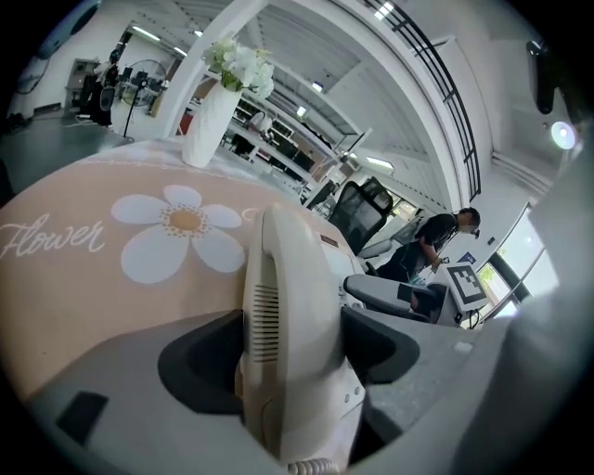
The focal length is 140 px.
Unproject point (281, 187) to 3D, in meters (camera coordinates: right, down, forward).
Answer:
(-0.200, -0.755, 2.032)

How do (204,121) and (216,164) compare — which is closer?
(204,121)

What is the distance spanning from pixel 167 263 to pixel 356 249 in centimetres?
125.0

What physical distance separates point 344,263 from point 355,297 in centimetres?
6.9

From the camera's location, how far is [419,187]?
298.7cm

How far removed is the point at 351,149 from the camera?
1.432 m

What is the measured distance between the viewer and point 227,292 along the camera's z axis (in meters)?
0.131

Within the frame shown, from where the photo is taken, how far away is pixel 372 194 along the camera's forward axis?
981 millimetres

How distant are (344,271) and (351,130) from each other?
1.961 meters

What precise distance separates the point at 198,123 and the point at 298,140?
635.2 centimetres

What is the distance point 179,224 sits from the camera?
5.70 inches

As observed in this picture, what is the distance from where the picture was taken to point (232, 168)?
1.227 ft

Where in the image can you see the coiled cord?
[311, 468]

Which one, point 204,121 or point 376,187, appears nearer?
point 204,121

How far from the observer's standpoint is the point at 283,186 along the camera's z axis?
2.169m

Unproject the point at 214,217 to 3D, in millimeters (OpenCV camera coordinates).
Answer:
(-120, -31, 193)

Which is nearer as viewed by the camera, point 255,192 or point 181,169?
point 181,169

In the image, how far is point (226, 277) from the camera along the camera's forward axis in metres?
0.142
